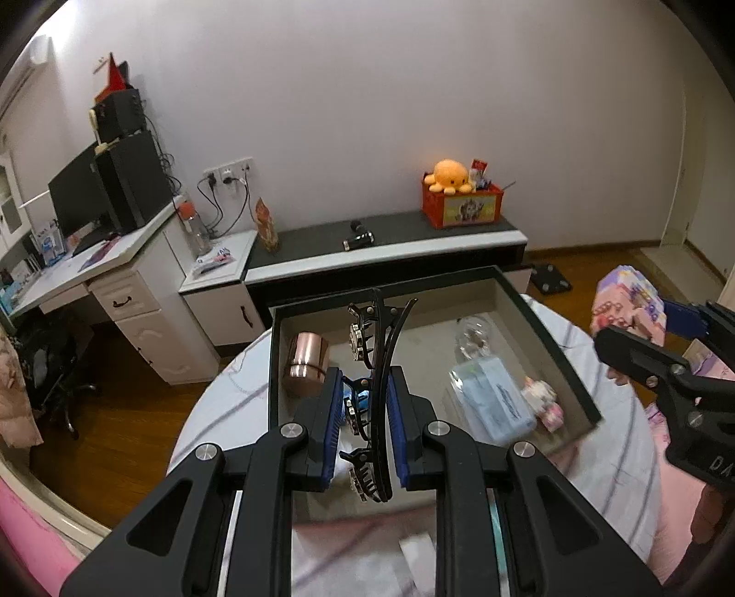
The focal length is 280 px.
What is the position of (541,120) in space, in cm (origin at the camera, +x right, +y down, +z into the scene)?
(93.8, -94.0, 100.8)

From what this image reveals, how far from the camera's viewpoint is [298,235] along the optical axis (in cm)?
123.4

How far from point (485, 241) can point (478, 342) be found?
910 mm

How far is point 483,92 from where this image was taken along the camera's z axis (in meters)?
0.937

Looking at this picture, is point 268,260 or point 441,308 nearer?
point 441,308

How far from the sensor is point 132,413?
1.029 meters

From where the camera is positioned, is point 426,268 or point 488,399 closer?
point 488,399

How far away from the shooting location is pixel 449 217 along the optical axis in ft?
3.687

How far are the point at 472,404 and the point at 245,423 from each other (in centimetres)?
23.3

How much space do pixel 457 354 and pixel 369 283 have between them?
0.806 m

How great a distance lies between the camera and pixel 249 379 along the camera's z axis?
1.033 ft

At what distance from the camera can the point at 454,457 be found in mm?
65

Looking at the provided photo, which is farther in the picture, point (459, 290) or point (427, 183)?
point (427, 183)

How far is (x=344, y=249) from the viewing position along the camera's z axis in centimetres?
109.6

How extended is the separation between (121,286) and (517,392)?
44.67 inches

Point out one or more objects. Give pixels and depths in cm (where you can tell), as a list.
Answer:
- small pink toy (544, 404): 21.0 cm
- white desk (115, 276)
- dark-rimmed storage box (557, 354): 22.9 cm
- low TV cabinet (390, 248): 106.8 cm
- copper cup (306, 363): 27.0 cm

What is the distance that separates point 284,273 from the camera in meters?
1.029

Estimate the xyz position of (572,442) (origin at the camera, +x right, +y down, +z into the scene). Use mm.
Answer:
(181, 120, 168)
